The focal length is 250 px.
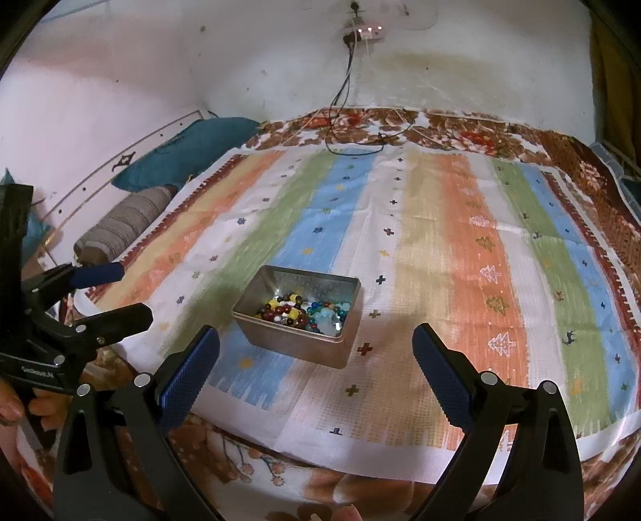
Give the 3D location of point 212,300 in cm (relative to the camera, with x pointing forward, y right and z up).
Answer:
(38.0, -17.8, -6.4)

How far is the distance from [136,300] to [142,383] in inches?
18.31

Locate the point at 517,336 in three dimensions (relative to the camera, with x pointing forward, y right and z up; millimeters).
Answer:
(244, 268, -100)

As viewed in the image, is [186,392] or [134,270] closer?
[186,392]

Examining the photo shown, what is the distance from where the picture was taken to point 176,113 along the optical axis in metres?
0.976

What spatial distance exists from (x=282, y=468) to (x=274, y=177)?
0.701 meters

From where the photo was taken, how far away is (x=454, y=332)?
0.278 meters

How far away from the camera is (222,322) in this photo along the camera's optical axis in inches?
13.63

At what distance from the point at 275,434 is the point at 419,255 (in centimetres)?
33.3

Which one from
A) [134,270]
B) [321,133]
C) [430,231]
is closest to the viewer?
[430,231]

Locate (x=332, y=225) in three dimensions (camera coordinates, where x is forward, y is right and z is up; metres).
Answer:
(0.483, 0.026, 0.072)

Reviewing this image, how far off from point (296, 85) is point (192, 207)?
76.1 centimetres

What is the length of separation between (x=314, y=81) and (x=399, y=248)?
37.21 inches

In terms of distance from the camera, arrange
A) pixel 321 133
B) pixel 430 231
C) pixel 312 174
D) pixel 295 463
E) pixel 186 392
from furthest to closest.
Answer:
pixel 321 133 > pixel 312 174 > pixel 430 231 > pixel 295 463 > pixel 186 392

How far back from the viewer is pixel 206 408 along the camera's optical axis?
0.237 metres

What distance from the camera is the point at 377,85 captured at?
0.829 m

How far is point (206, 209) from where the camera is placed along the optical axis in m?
0.639

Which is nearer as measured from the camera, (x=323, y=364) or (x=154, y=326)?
(x=323, y=364)

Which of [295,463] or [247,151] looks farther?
[247,151]

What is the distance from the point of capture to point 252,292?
0.323m

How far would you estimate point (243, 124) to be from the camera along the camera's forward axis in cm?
100.3

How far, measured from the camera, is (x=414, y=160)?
0.644 metres

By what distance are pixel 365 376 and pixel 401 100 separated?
104.6 cm
